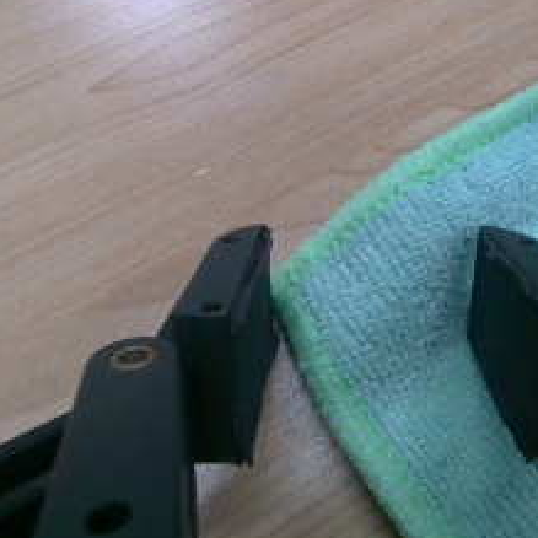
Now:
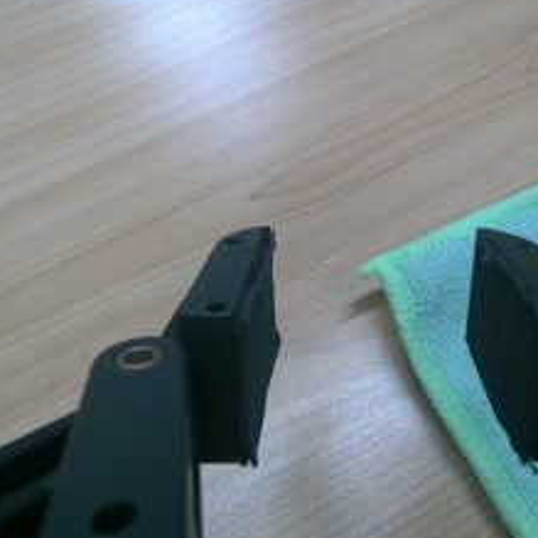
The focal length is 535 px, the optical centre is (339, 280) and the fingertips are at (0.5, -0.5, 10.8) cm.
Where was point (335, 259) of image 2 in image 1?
[207, 169]
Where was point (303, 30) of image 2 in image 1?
out of view
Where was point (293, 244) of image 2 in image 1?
[151, 150]
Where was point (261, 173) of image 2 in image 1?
[109, 56]
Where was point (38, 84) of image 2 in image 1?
out of view
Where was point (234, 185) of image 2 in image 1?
[71, 72]
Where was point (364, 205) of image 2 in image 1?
[250, 97]
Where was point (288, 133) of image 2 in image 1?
[152, 5]
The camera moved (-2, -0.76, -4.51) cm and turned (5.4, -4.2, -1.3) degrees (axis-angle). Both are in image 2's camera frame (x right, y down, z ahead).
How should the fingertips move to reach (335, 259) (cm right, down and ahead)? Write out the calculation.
Same point in image 1: (207, 169)
Lens distortion: small
Without the rotation = (207, 169) rotated by (-5.4, 4.2, 1.3) degrees = (252, 220)
Parallax in x = 252 - 335 = -83 px
Pixels from centre = 252 - 339 = -87 px
Depth = (focal length * move right - pixels from centre * move ahead) / parallax = (535 * (-2) - (-87) * (-4.51)) / (-83) = (-1070 - 392.37) / (-83) = -1462.37 / (-83) = 17.6 cm
Right of the camera = (x - centre x) * depth / focal length = (335 - 339) * 17.6 / 535 = -0.1 cm
Down from the camera = (y - centre y) * depth / focal length = (259 - 280) * 17.6 / 535 = -0.7 cm
Offset = (right, down, depth) - fingertips = (-0.1, -0.7, 17.6) - (0.5, -0.5, 10.8) = (-0.6, -0.2, 6.8) cm
If I closed now, would that point be between the fingertips? no
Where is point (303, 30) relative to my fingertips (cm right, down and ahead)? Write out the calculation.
Same point in image 1: out of view, so can't triangulate
Depth: about 23.3 cm
Right of the camera = (x - centre x) * depth / focal length = (303 - 339) * 23.3 / 535 = -1.6 cm
Down from the camera = (y - centre y) * depth / focal length = (30 - 280) * 23.3 / 535 = -10.9 cm
Offset = (right, down, depth) - fingertips = (-1.6, -10.9, 23.3) - (0.5, -0.5, 10.8) = (-2.1, -10.4, 12.5) cm
If I closed now, would that point be between the fingertips? no
